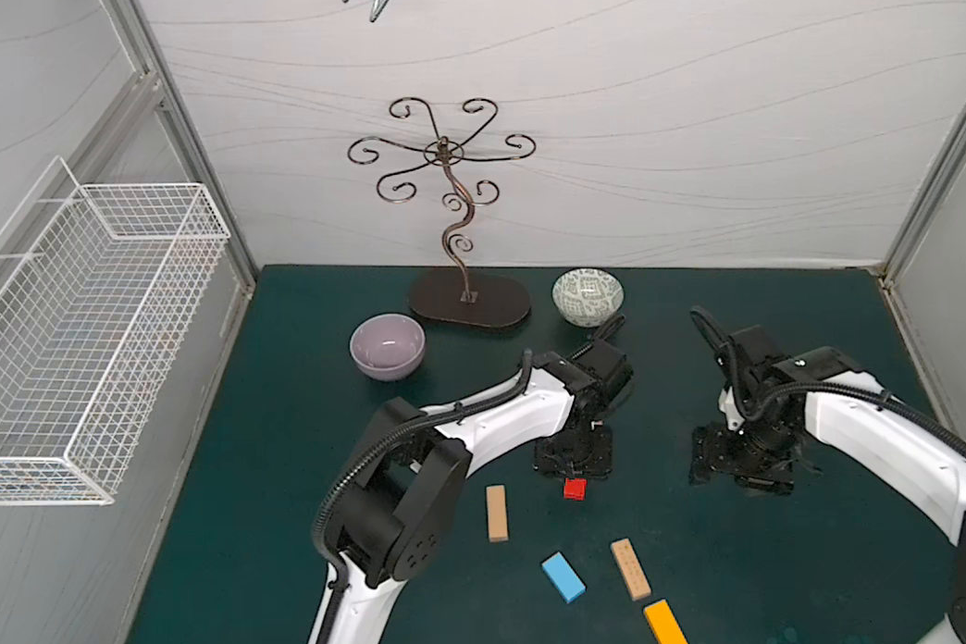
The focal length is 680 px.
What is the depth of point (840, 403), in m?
0.605
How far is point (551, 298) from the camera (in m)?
1.131
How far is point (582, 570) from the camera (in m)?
0.885
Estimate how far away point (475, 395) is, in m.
0.636
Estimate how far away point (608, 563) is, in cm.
89.8
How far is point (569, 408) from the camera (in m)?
0.707
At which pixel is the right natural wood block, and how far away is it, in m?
(637, 587), 0.864 m
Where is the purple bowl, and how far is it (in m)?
(388, 345), 1.091 m
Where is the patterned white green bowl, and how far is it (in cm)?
(586, 297), 118.9 cm
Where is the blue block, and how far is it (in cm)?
(565, 579), 87.2 cm
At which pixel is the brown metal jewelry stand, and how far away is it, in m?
(495, 301), 1.179 m
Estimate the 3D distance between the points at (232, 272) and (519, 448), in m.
0.815
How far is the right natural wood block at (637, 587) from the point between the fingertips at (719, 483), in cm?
16.9
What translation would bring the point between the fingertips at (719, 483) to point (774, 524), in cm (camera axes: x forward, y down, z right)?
3.4, 6.3, 8.4
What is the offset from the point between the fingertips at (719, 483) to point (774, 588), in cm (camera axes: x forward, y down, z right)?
0.3, 13.8, 7.3
